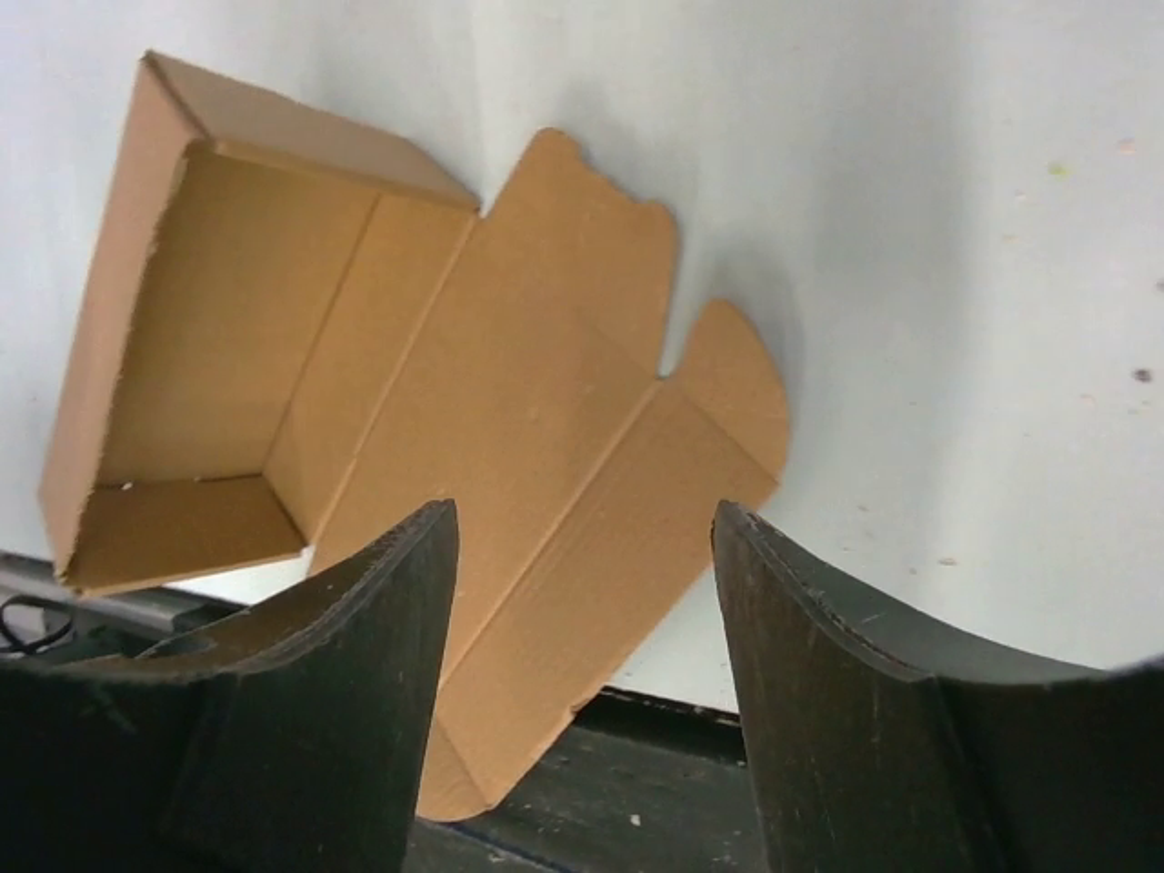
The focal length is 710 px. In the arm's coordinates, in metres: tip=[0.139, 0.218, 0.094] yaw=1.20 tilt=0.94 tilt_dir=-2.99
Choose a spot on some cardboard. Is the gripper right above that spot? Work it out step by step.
Cardboard: at (317, 350)
Spot straight below the gripper: (731, 463)
Offset right in the image ≈ -0.189 m
Offset up in the image ≈ 0.035 m
Image right, in the arm's axes = (cos(yaw), sin(yaw)) = (cos(1.20), sin(1.20)) = (0.362, 0.932)
Image up, in the arm's axes = (-sin(yaw), cos(yaw)) = (-0.932, 0.362)
Move = offset right · image right + offset up · image up = -0.189 · (0.362, 0.932) + 0.035 · (-0.932, 0.362) = (-0.101, -0.163) m
New position = tip + move = (0.139, 0.218) + (-0.101, -0.163) = (0.038, 0.055) m
Distance to move = √((-0.101)² + (-0.163)²) = 0.192 m
Lined up (within 0.02 m)? 0.192 ≥ 0.02, so no
